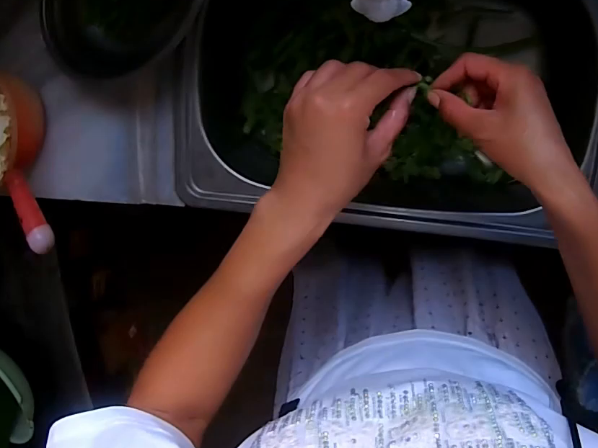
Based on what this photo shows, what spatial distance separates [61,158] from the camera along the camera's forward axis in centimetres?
58.9

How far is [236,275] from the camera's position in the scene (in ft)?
1.054

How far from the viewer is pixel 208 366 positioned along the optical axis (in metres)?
0.328

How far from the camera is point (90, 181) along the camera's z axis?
58.3 cm

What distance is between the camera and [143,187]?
575 millimetres

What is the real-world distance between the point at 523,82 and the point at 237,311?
26.6 cm

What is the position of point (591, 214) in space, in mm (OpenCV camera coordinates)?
(198, -9, 256)

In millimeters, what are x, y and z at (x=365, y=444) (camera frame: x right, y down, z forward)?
(39, 135, 246)

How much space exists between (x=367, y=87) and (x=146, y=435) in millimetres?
285

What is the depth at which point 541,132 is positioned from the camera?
10.31 inches

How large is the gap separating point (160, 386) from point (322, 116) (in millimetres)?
238

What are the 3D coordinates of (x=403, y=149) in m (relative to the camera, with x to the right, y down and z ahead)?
(0.138, -0.101, 0.576)

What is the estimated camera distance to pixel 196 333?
324 mm

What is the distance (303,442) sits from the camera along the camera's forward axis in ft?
0.811

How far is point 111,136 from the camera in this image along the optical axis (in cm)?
56.5
